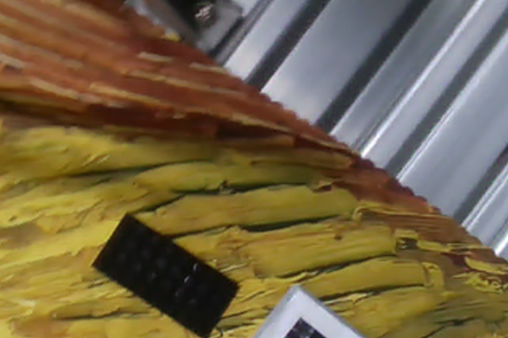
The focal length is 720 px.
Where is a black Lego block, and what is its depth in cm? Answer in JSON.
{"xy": [141, 258], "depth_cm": 34.0}
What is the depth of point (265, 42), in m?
0.351
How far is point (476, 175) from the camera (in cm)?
35.0
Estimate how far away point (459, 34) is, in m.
0.353
